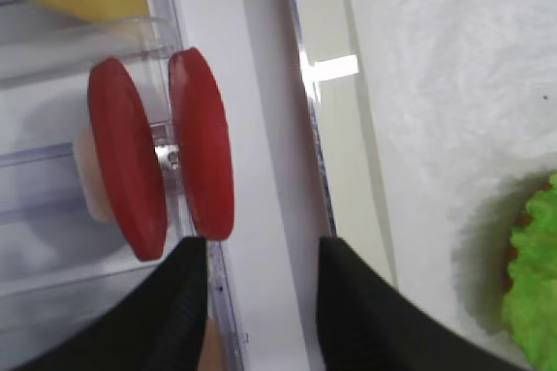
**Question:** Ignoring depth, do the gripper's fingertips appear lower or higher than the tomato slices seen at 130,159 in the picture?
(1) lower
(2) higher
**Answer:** 1

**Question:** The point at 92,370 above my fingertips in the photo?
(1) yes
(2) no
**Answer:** 2

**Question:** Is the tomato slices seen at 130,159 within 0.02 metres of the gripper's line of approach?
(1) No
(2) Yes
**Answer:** 1

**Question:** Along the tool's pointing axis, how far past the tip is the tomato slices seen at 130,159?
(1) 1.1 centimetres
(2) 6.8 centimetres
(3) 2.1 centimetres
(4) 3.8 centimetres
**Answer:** 2

